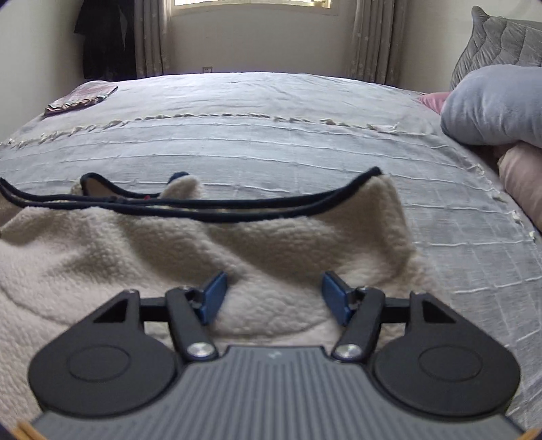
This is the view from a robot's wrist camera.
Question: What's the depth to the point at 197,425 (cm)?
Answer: 3 cm.

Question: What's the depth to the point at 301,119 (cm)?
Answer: 49 cm.

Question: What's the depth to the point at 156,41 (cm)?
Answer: 144 cm.

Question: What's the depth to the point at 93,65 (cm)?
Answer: 130 cm.

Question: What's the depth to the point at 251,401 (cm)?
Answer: 4 cm.

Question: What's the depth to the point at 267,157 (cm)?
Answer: 35 cm.

